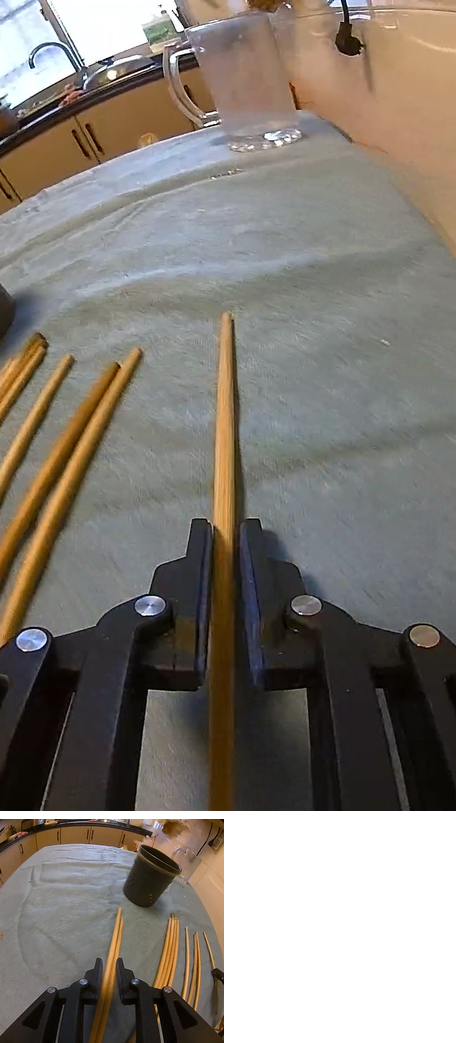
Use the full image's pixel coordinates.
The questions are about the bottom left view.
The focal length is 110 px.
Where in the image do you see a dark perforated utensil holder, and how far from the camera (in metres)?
(147, 882), 0.148 metres

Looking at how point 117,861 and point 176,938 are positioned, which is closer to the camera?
point 176,938

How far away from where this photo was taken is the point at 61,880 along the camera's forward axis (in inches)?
7.26

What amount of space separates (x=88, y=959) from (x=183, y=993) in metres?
0.165

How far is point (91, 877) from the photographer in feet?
0.674

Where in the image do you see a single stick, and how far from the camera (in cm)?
(187,957), 15.9 cm

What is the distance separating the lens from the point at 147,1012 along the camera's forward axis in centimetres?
4.5

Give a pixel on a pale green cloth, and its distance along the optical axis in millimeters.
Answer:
(58,915), 146 millimeters

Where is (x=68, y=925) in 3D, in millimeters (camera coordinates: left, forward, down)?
(63, 142, -8)

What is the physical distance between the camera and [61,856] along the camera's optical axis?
240 mm

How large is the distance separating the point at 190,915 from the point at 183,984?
19.0cm

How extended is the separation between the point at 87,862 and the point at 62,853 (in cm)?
12.4

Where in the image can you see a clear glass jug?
[186,862]

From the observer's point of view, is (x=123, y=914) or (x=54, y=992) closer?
(x=54, y=992)

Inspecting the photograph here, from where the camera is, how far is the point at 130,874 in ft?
0.551

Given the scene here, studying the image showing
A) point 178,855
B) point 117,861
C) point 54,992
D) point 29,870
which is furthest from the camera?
point 178,855

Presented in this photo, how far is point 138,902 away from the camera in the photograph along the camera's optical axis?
18.7 centimetres

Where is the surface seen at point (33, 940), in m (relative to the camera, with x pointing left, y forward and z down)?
(0.110, 0.119, 0.013)

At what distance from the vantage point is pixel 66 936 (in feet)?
0.441

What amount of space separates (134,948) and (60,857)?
1.053ft

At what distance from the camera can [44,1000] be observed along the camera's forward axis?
0.049m
